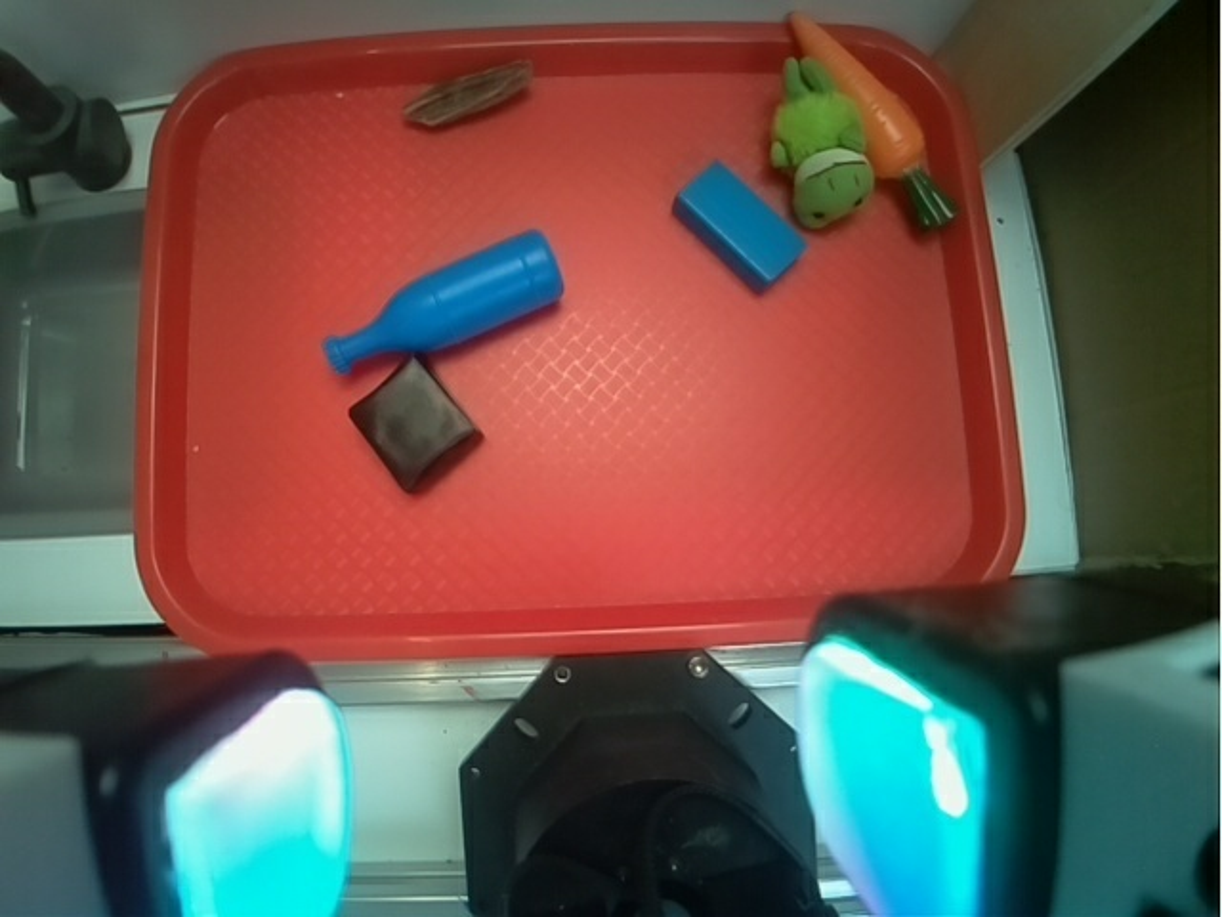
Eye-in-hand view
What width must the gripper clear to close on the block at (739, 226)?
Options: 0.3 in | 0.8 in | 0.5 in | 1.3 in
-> 1.3 in
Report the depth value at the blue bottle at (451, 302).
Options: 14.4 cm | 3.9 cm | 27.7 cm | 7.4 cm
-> 27.7 cm
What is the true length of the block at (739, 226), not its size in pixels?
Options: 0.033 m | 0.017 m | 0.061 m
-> 0.061 m
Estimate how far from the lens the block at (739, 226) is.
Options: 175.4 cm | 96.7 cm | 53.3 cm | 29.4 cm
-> 29.4 cm
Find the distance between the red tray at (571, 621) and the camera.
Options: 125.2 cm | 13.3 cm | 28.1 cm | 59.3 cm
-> 28.1 cm
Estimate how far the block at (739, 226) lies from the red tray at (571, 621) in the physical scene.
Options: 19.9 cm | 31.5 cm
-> 19.9 cm
